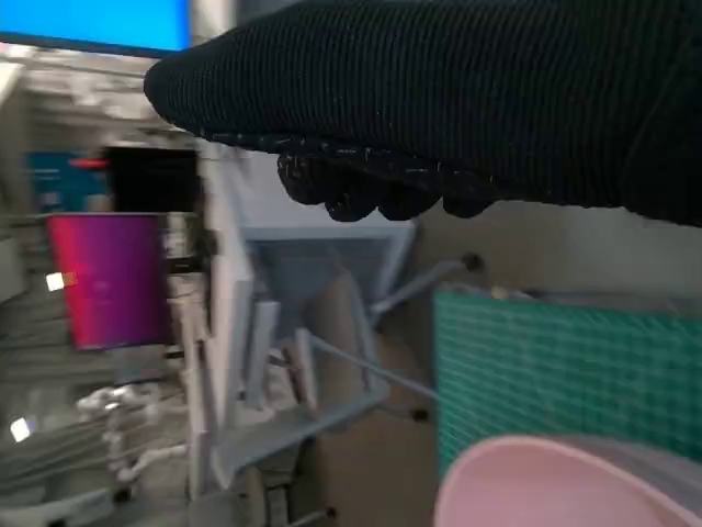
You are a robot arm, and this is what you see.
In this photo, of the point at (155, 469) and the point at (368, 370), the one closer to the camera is the point at (368, 370).
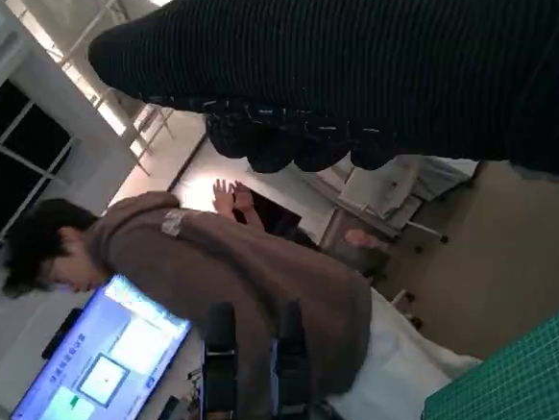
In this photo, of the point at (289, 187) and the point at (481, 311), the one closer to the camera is the point at (481, 311).
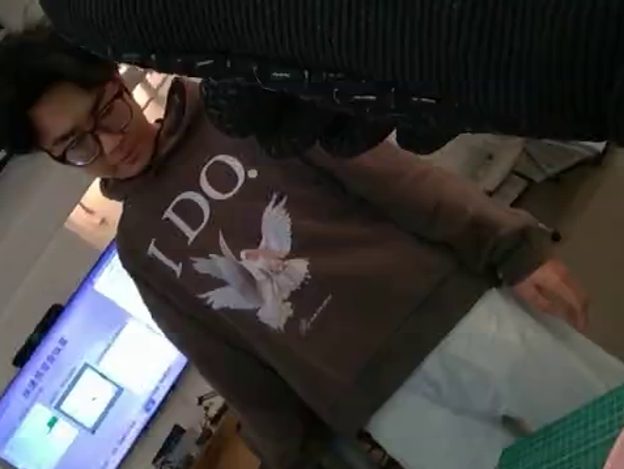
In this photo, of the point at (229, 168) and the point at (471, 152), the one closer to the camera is the point at (229, 168).
